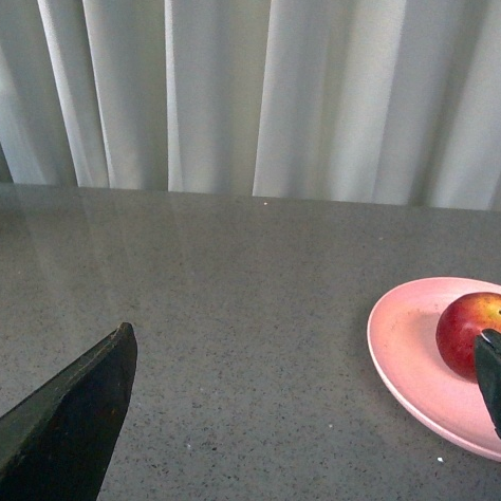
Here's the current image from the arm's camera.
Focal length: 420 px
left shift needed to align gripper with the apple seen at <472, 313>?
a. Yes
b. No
b.
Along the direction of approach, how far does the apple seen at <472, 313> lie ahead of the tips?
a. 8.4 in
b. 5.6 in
a.
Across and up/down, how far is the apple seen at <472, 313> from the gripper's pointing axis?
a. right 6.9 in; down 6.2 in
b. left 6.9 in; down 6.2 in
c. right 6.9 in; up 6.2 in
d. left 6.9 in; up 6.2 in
a.
